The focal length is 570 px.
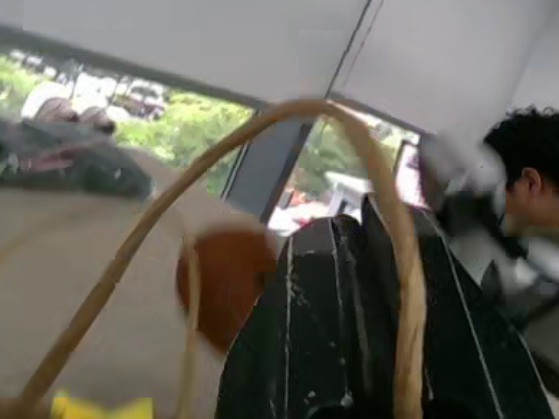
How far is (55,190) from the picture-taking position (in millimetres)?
623

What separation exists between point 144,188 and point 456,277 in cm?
65.8

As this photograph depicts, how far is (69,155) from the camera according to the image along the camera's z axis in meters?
0.626

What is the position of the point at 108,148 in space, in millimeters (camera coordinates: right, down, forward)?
(-206, -75, 694)

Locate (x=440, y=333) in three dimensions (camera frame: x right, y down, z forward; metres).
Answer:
(0.018, 0.014, 0.063)

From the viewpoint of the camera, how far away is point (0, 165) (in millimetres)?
540

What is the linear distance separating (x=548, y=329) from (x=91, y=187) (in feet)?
1.641

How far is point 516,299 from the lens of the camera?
1.056 ft

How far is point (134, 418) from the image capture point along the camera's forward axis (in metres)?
0.332

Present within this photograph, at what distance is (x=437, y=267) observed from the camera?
6.9 centimetres

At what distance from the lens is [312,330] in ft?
0.211

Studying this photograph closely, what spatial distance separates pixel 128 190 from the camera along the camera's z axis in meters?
0.683

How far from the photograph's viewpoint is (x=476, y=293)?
68mm

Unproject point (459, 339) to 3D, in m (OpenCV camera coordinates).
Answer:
(0.020, 0.014, 0.063)
